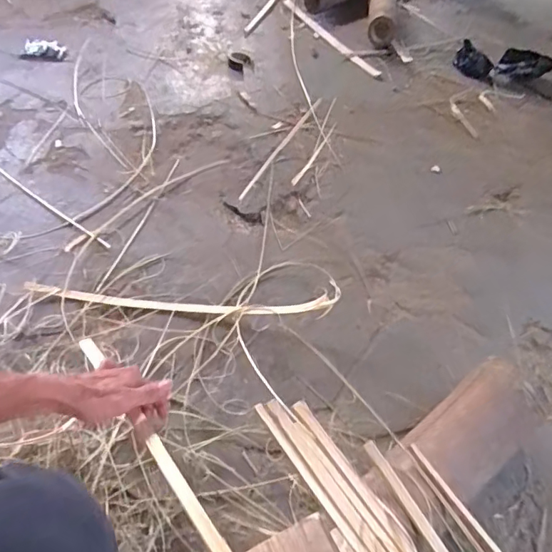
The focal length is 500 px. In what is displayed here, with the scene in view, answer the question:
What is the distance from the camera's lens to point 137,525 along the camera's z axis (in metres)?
0.557

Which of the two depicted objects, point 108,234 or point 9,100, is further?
point 9,100

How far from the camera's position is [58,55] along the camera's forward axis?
115.7 centimetres

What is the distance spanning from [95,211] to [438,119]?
0.783 m

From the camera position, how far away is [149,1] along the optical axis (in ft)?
4.563

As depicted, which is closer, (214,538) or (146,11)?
(214,538)

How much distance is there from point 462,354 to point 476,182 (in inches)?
16.42

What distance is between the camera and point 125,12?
4.370 feet

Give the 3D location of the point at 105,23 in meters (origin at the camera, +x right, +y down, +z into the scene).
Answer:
(-0.441, -0.651, 1.294)

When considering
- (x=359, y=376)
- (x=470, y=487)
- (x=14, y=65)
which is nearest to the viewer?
(x=470, y=487)

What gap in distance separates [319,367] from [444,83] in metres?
0.896

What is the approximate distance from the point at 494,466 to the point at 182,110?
0.889 meters

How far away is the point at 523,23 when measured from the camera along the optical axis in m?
1.473

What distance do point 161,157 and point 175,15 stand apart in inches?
24.82

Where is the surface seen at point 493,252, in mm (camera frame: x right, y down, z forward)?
(390, -42, 900)

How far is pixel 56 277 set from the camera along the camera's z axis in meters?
0.762

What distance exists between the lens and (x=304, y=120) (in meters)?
1.097

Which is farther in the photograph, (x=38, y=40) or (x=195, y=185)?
(x=38, y=40)

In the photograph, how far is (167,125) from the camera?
105.0 centimetres

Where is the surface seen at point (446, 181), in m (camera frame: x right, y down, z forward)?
(0.342, -0.190, 1.007)

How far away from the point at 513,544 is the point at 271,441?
30.8cm

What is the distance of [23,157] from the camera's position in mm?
922

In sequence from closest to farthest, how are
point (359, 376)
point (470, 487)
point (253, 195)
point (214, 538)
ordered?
point (214, 538) → point (470, 487) → point (359, 376) → point (253, 195)
